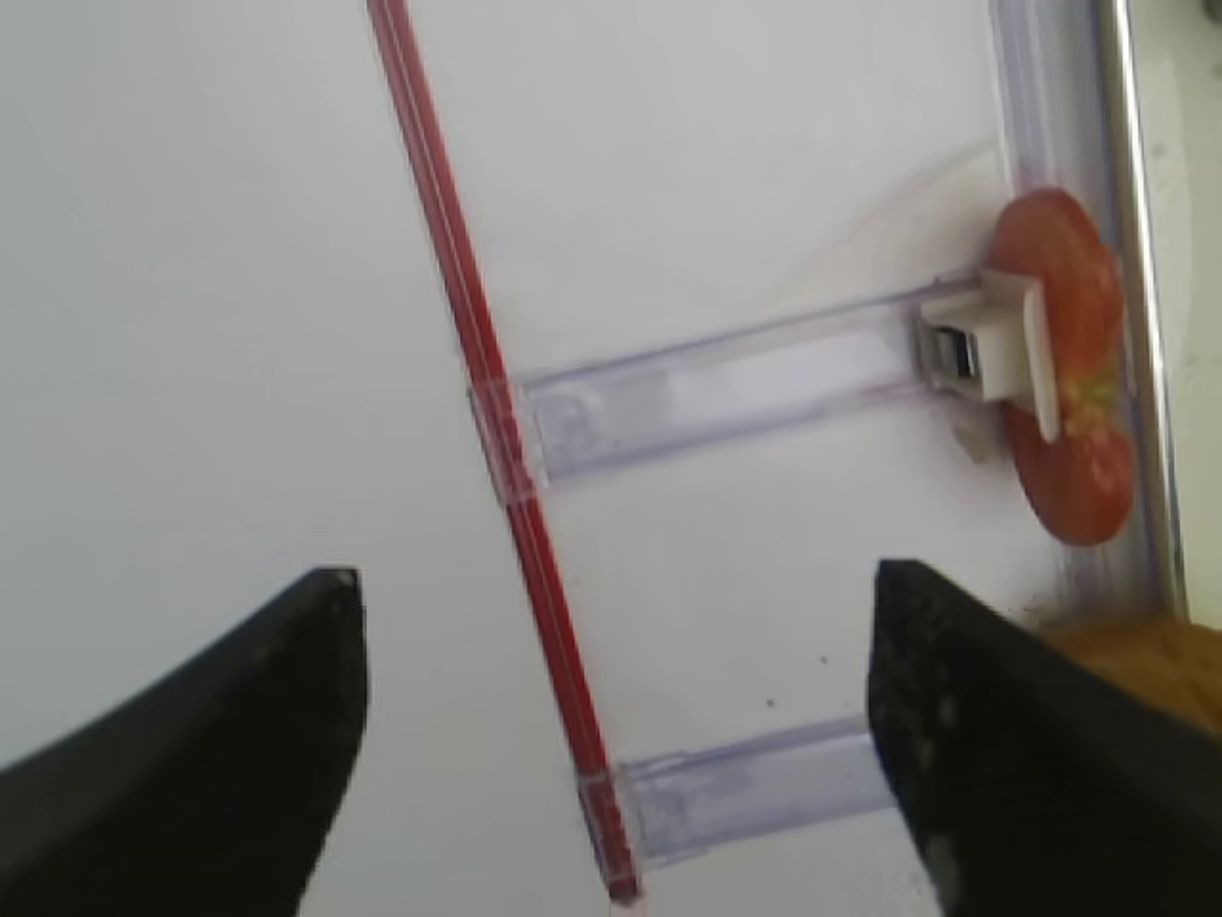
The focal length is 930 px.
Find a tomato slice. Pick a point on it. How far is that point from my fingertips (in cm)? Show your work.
Where the fingertips would meet: pixel (620, 630), depth ≈ 12.1 cm
Tomato slice: pixel (1075, 478), depth ≈ 23.6 cm
Forward = object depth − fingertip depth = 23.6 − 12.1 = 11.5 cm
Right of the fingertips ≈ 11.5 cm
Down from the fingertips ≈ -1.2 cm
Total distance = √(forward² + right² + down²) = √(11.5² + 11.5² + (-1.2)²) = 16.3 cm
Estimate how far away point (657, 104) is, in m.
0.265
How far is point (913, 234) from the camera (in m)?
0.274
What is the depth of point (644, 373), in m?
0.283
